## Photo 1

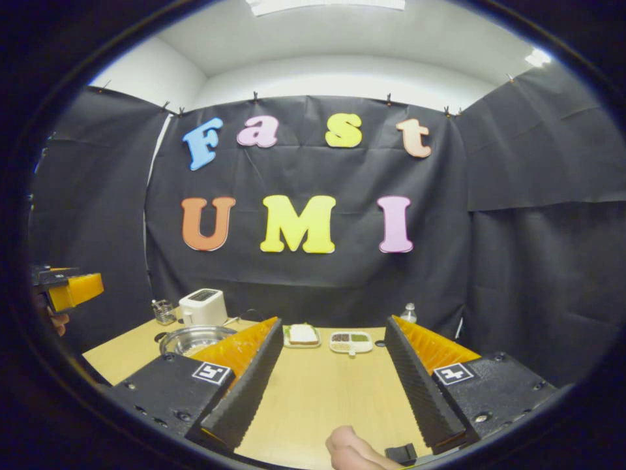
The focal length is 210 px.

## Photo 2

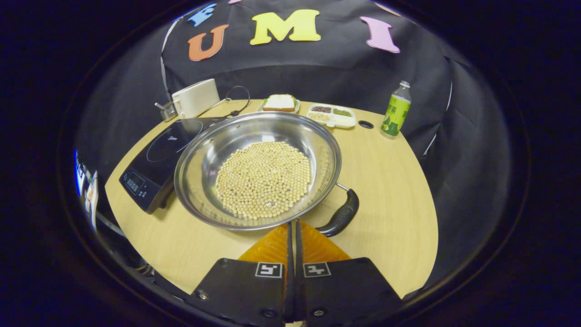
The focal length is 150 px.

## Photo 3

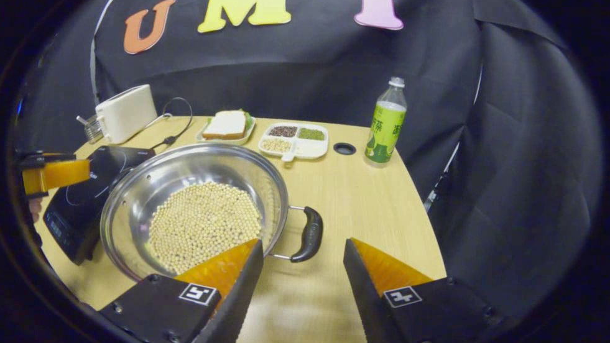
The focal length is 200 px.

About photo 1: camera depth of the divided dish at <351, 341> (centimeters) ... 70
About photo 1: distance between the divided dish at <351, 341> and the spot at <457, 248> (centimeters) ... 76
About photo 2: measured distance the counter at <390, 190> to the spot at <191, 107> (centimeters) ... 74
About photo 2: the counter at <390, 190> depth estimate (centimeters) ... 24
